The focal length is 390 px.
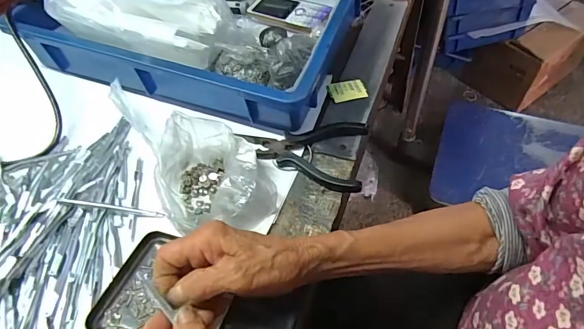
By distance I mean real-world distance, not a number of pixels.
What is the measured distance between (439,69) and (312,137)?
117.7 centimetres

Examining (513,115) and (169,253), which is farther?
(513,115)

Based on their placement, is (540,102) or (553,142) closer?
(553,142)

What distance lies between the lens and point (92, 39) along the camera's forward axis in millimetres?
502

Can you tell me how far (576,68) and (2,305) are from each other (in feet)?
5.87

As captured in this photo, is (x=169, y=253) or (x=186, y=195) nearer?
(x=169, y=253)

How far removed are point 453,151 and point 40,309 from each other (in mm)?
1010

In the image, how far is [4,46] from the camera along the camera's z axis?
631mm

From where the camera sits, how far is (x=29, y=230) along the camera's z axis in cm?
38.6

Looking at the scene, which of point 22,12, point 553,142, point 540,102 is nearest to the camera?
point 22,12

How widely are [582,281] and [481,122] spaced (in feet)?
3.27

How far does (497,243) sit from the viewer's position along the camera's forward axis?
327mm

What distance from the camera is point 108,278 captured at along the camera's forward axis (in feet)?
1.19

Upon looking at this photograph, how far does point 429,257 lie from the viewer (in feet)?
1.07

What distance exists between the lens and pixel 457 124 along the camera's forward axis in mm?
1115

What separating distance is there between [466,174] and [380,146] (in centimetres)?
28.4

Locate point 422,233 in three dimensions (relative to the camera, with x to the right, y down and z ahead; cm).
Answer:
(10.9, 5.7, 32.4)

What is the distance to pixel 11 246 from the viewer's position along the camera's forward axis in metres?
0.37

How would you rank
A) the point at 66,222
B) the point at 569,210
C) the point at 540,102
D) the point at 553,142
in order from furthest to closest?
the point at 540,102 > the point at 553,142 > the point at 66,222 > the point at 569,210

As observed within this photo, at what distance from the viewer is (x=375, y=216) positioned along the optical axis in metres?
1.15

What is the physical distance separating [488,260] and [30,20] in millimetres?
606

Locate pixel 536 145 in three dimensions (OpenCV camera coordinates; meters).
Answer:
(0.707, -0.054, 1.103)

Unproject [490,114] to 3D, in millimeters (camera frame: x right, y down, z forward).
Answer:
(612, -155, 1175)
